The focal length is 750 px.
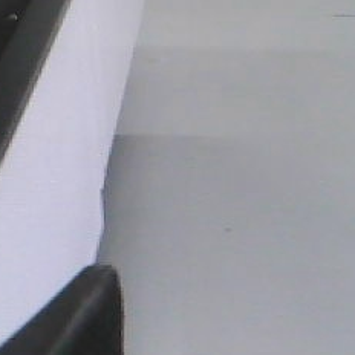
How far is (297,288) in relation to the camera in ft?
4.930

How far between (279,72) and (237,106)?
8.72 inches

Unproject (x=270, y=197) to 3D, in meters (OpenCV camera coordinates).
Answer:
(0.210, 0.048, 1.719)

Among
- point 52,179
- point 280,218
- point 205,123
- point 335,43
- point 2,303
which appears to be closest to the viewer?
point 2,303

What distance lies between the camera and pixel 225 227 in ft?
5.411

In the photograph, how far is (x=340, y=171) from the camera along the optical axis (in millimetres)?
1789

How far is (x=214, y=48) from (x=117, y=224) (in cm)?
85.3

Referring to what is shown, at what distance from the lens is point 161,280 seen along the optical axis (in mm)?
1493

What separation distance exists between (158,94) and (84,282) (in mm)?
1980

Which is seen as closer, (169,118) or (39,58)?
(39,58)

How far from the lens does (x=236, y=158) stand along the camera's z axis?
184.5cm

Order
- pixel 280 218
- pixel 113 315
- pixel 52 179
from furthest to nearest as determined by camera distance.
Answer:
pixel 280 218 → pixel 52 179 → pixel 113 315

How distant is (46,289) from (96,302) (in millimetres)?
748

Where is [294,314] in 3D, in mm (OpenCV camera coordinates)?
(224, 263, 1453)

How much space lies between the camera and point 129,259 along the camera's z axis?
1.535 meters

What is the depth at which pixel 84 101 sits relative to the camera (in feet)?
3.413

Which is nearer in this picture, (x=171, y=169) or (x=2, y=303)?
(x=2, y=303)

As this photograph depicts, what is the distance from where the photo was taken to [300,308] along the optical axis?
1463mm

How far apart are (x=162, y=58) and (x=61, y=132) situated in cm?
136.7

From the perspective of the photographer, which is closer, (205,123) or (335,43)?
(205,123)

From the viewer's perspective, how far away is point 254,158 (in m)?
1.843

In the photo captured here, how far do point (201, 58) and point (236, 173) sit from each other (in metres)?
0.558

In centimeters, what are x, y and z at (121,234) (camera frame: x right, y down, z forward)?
(-11.2, 11.7, 159.0)
